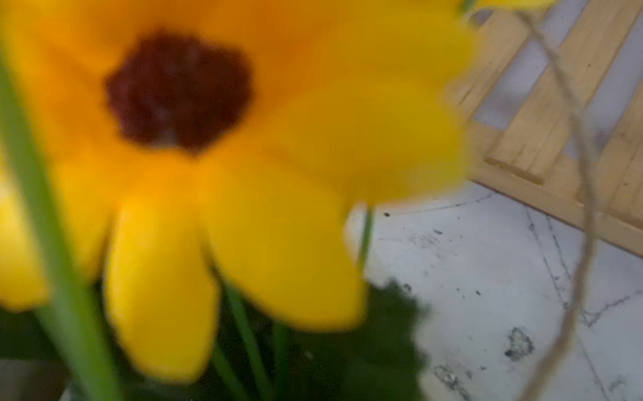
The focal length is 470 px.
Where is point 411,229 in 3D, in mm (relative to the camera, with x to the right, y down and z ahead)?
(32, 10, 201)

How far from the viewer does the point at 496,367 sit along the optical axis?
6.81 inches

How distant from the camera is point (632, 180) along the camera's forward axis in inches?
7.58

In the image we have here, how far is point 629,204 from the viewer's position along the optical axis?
18.6cm

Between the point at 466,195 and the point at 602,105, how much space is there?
0.065 meters

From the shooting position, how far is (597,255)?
19.8 centimetres

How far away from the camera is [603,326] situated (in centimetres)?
18.4

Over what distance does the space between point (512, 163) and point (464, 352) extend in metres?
0.067

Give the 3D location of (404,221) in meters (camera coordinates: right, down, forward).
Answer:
(0.030, 0.008, 0.204)

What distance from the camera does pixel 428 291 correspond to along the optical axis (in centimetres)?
18.7

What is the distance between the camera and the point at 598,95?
230mm

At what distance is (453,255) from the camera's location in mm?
196

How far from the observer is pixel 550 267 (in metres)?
0.196

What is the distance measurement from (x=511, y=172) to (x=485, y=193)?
19 mm

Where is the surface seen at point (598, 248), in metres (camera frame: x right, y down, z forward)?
(0.093, 0.015, 0.200)
